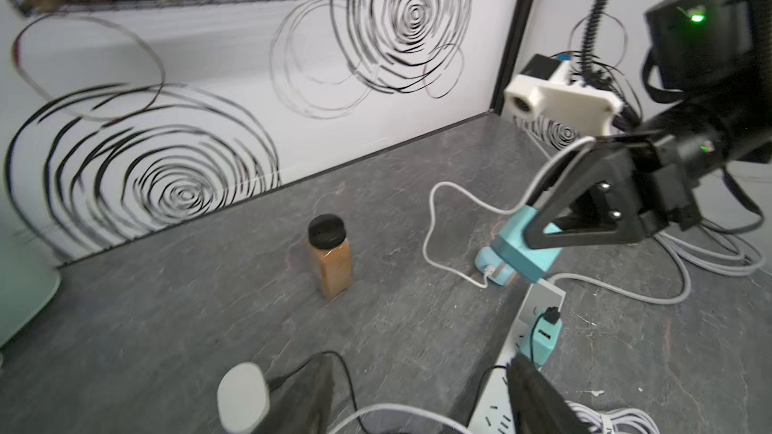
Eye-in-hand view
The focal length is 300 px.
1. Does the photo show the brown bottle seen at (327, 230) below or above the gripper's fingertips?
Above.
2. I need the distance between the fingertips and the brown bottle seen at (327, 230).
270mm.
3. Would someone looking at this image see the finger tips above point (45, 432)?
Yes.
